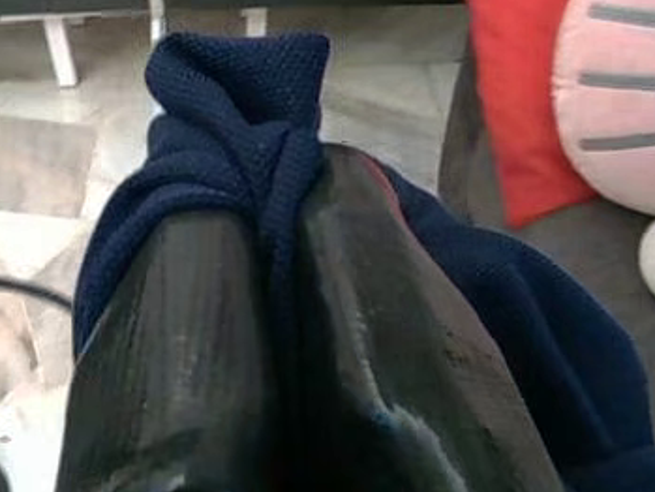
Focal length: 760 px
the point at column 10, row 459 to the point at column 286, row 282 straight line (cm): 27.4
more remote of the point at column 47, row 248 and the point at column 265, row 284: point at column 47, row 248
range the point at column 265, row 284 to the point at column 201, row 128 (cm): 2.5
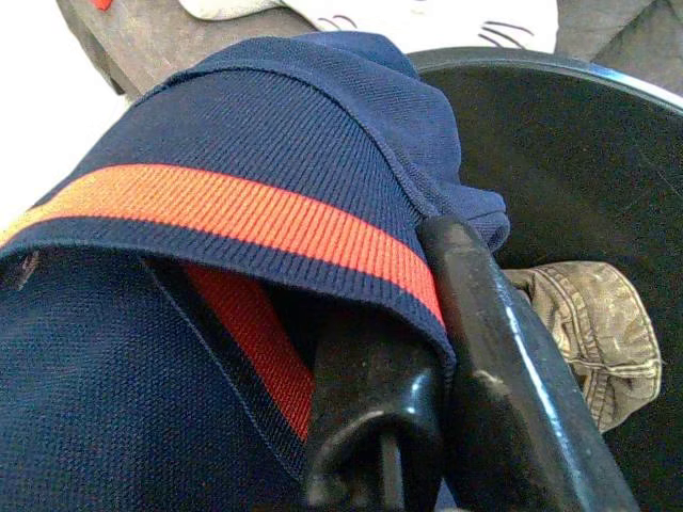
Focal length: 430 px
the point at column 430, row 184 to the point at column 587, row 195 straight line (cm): 17.3
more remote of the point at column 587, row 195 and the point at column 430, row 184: point at column 587, row 195
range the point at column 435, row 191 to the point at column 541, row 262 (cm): 21.4
